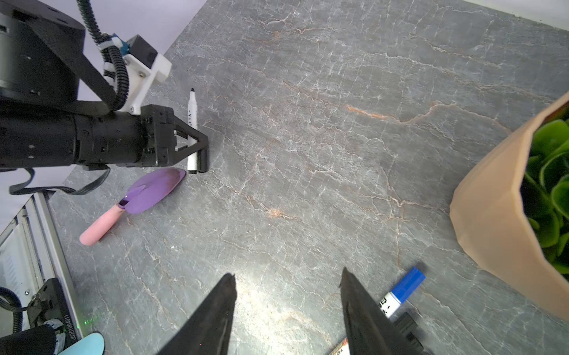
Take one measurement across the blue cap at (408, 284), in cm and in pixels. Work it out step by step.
Real size ≈ 3.4 cm
Edge pixels: (396, 297), (421, 272)
Size in the image = sqrt((421 - 396)^2 + (297 - 272)^2) = 35 px
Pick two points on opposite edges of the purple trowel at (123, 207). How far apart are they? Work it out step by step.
Real size ≈ 20.3 cm
Edge pixels: (79, 239), (179, 169)
Size in the image = sqrt((179 - 79)^2 + (239 - 169)^2) = 122 px
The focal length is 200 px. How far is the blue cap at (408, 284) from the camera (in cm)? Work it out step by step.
Depth = focal length * real size / size in the image = 200 * 3.4 / 35 = 19.4 cm
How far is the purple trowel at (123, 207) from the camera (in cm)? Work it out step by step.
Depth = focal length * real size / size in the image = 200 * 20.3 / 122 = 33.3 cm
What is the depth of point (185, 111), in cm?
37.1
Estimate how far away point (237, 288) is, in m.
0.260
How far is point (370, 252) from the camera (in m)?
0.224
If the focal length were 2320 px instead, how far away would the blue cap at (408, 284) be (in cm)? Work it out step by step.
Depth = focal length * real size / size in the image = 2320 * 3.4 / 35 = 225.4 cm
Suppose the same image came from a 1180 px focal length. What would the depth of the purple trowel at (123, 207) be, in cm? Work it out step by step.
Depth = focal length * real size / size in the image = 1180 * 20.3 / 122 = 196.3 cm
